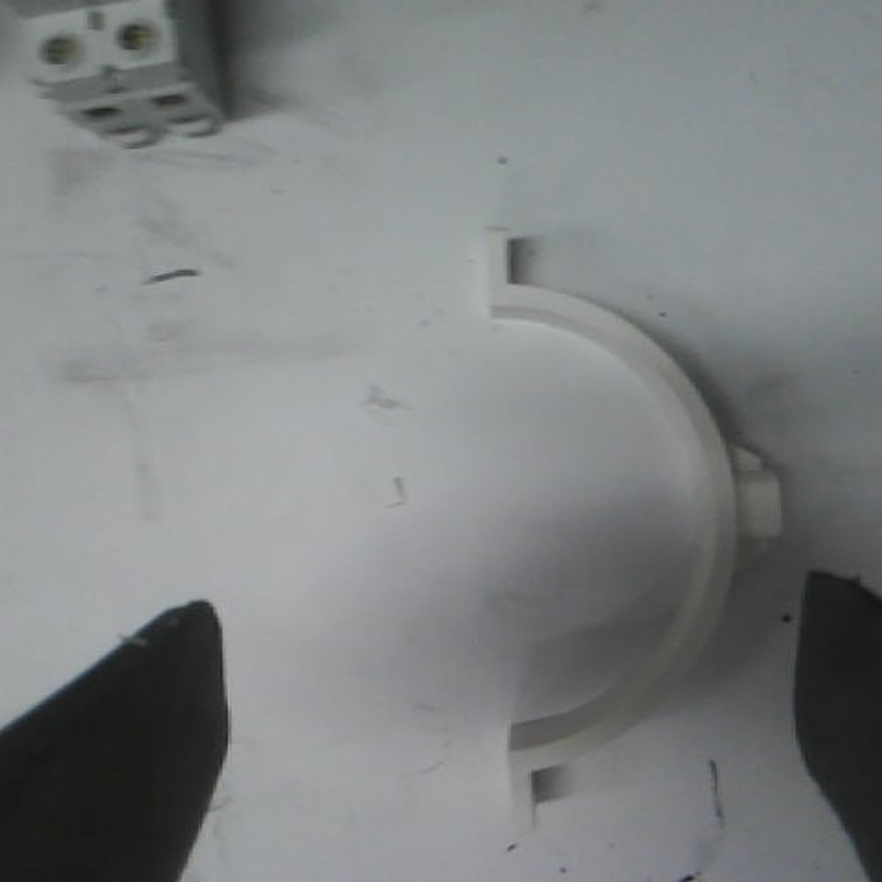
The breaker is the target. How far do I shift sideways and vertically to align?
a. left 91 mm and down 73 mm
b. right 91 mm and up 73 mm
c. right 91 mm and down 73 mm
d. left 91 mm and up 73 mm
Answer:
d
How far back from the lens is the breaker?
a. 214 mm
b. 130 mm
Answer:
a
